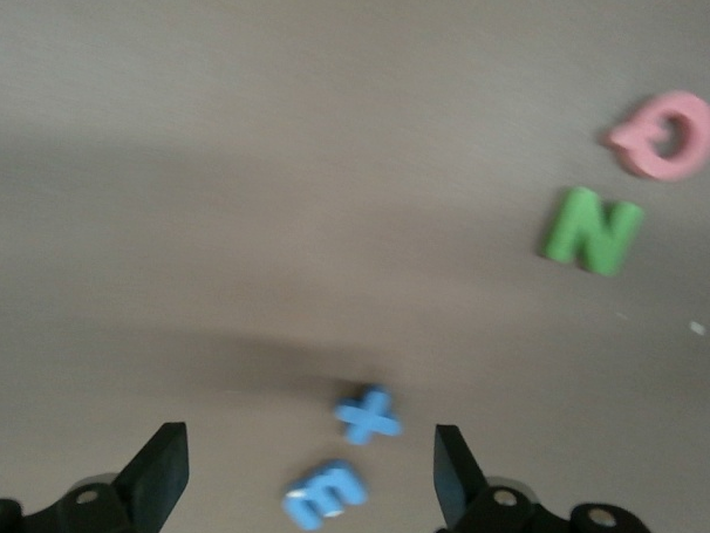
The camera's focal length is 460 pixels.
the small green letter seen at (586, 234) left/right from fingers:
right: 11.4 centimeters
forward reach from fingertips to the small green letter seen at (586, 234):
3.1 centimeters
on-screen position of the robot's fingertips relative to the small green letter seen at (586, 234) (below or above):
below
